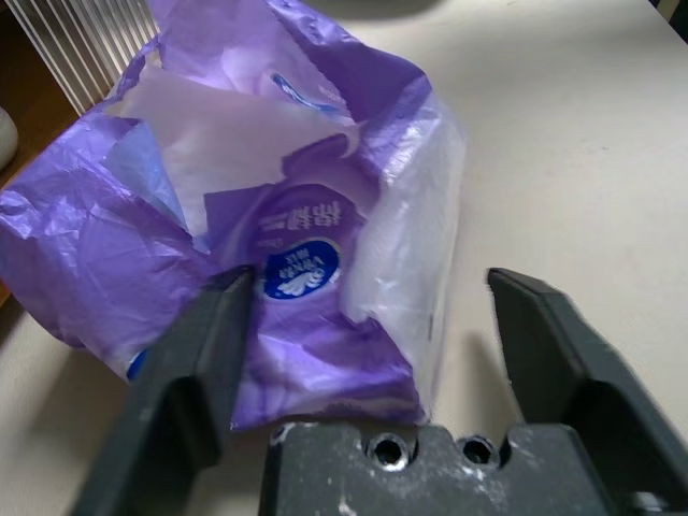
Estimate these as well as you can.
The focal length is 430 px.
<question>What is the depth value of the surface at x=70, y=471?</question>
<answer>I'd estimate 11.4 centimetres.</answer>
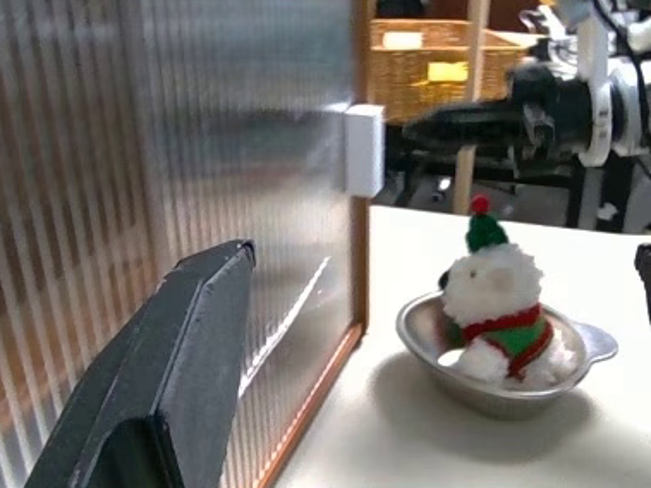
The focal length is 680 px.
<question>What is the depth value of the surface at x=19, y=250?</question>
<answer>I'd estimate 20.3 centimetres.</answer>
